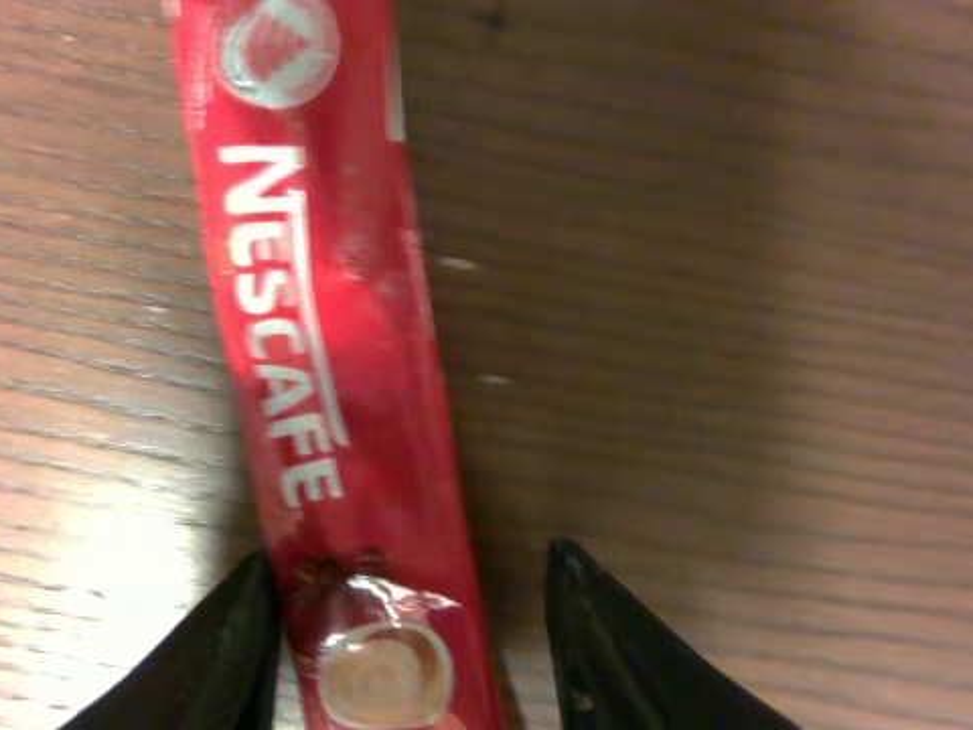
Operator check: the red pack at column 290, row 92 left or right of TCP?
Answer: Left.
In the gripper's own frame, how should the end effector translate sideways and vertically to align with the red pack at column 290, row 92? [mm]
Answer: Move the gripper 12mm left and 68mm up.
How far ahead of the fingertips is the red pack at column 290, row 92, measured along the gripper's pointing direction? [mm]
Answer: 10mm along the approach axis.
